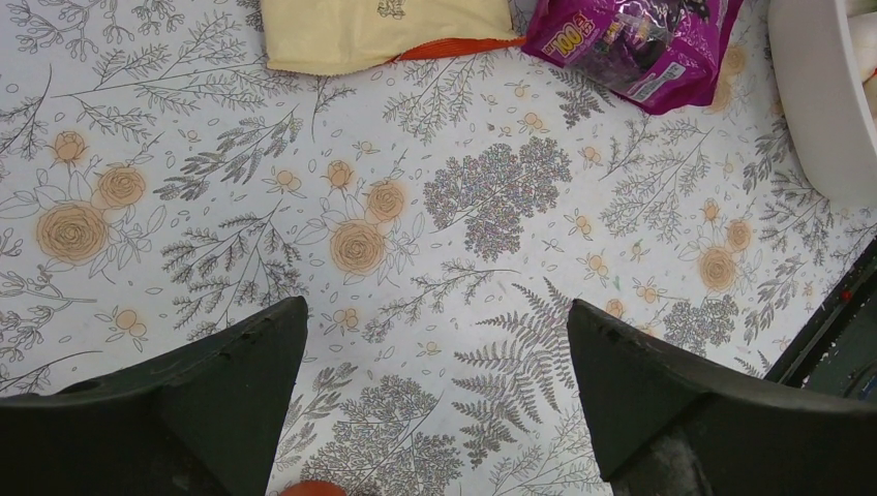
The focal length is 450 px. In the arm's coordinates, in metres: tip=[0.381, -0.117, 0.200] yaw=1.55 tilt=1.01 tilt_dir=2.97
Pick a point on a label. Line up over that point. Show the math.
Label: pixel (649, 85)
Where the gripper would land: (378, 306)
Error right in the picture ≈ 0.212 m
Error up in the picture ≈ 0.179 m
Picture right, in the arm's axes = (cos(yaw), sin(yaw)) = (cos(1.55), sin(1.55)) = (0.021, 1.000)
Picture up, in the arm's axes = (-sin(yaw), cos(yaw)) = (-1.000, 0.021)
Move = error right × picture right + error up × picture up = 0.212 × (0.021, 1.000) + 0.179 × (-1.000, 0.021) = (-0.175, 0.216) m
New position = tip + move = (0.381, -0.117) + (-0.175, 0.216) = (0.206, 0.099) m
Distance to move = √((-0.175)² + 0.216²) = 0.278 m
Lined up already (within 0.02 m)? 0.278 ≥ 0.02, so no
